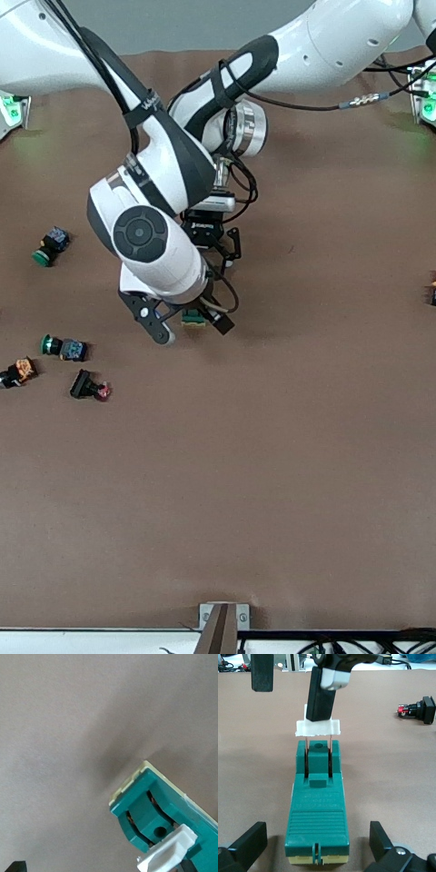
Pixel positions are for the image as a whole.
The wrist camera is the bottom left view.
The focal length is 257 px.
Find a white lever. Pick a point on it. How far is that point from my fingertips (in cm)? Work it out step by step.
Where the fingertips would meet: pixel (102, 864), depth ≈ 16.4 cm
White lever: pixel (168, 853), depth ≈ 15.1 cm
Forward = object depth - fingertip depth = 15.1 - 16.4 = -1.3 cm
Right of the fingertips ≈ 3.9 cm
Down from the fingertips ≈ -1.1 cm
Total distance = sqrt(forward^2 + right^2 + down^2) = sqrt((-1.3)^2 + 3.9^2 + (-1.1)^2) = 4.3 cm
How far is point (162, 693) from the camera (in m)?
0.19
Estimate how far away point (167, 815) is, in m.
0.17
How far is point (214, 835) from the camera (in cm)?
18.9
